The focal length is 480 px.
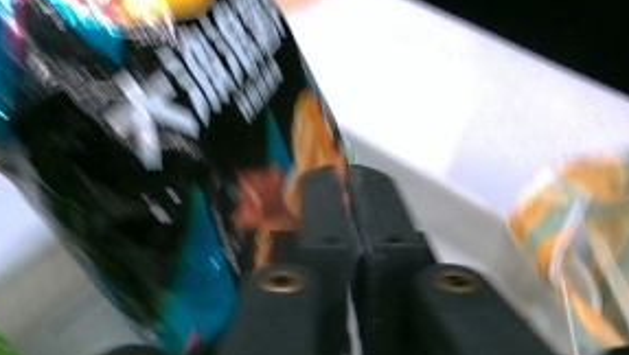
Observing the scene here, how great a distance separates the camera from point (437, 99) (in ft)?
1.33

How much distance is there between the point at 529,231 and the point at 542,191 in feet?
0.08

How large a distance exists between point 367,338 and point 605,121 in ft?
1.49

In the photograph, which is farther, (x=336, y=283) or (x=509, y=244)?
(x=509, y=244)

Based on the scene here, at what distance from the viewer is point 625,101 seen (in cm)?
48.5

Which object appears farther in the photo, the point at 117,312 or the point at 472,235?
the point at 472,235

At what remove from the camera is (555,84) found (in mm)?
478

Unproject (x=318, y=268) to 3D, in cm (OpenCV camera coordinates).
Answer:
(0.1, 1.5, 7.8)

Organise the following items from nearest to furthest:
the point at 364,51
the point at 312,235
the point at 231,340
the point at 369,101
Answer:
the point at 231,340 → the point at 312,235 → the point at 369,101 → the point at 364,51

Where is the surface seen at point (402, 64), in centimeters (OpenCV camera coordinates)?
(7.9, -10.2, 43.4)

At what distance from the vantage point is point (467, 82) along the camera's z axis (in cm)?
43.9

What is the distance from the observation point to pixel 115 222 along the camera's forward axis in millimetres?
109

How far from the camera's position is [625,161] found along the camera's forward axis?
26.2 cm

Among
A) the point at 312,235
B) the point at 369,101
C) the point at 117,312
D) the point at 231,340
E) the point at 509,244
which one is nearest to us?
the point at 231,340

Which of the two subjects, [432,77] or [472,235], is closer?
[472,235]

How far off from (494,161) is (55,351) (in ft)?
1.01

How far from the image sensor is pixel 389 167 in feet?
0.92

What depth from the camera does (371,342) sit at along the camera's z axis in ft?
0.26

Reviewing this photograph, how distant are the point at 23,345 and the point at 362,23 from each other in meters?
0.40

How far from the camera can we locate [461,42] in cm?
49.6

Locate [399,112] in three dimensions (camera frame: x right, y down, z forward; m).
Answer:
(0.067, -0.051, 0.378)

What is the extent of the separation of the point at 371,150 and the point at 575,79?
32.8cm

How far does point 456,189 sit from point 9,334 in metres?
0.22
